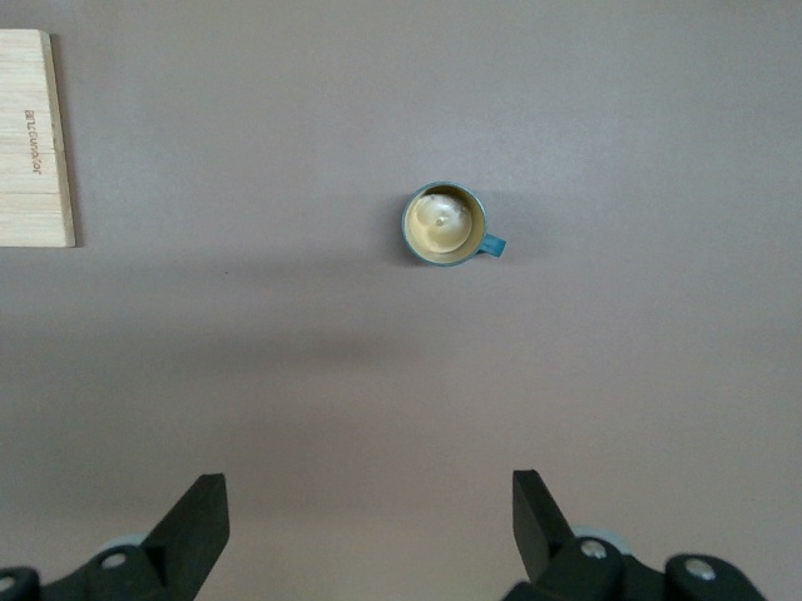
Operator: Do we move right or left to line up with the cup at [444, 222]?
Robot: Right
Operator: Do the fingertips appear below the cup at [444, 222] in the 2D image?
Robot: Yes
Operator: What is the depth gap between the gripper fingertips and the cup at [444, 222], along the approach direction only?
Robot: 411 mm
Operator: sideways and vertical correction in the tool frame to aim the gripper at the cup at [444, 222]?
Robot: Right 61 mm and up 106 mm
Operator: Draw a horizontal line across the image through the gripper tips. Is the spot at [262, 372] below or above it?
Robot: Above
